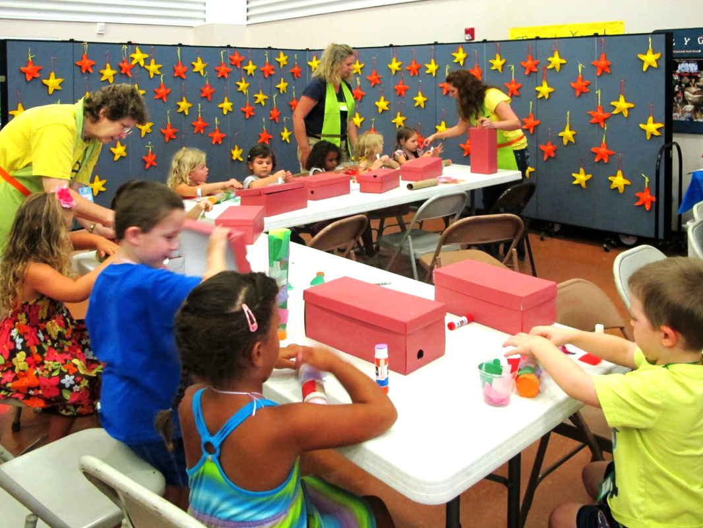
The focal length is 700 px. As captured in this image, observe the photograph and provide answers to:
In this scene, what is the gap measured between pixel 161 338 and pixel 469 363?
0.79 metres

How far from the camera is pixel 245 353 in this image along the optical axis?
1.39 m

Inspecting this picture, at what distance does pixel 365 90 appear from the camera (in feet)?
23.3

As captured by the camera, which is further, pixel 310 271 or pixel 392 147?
pixel 392 147

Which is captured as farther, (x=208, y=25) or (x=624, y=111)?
(x=208, y=25)

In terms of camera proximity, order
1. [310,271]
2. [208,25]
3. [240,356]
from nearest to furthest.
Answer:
[240,356] < [310,271] < [208,25]

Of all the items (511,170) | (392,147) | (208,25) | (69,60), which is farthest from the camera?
(208,25)

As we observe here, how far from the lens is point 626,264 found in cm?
229

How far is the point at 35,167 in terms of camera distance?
9.21 ft

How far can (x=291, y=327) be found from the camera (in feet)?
6.79

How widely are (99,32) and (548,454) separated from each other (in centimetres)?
710

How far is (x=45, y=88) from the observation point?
5.76m

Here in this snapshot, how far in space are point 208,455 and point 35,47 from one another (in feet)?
17.4

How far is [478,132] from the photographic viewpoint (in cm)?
469

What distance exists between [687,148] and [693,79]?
518mm

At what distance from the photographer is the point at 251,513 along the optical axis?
1.37 meters

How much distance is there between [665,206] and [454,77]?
184 centimetres

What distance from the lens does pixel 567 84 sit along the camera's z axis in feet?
18.2

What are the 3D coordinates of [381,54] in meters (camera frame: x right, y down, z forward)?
(0.29, -2.03, 6.81)

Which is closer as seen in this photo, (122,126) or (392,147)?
(122,126)

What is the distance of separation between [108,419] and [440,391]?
35.3 inches

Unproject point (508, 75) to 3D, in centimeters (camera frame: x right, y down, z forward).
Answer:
(132, -159, 591)

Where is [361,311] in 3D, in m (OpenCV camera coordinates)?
(0.03, 0.12, 1.78)
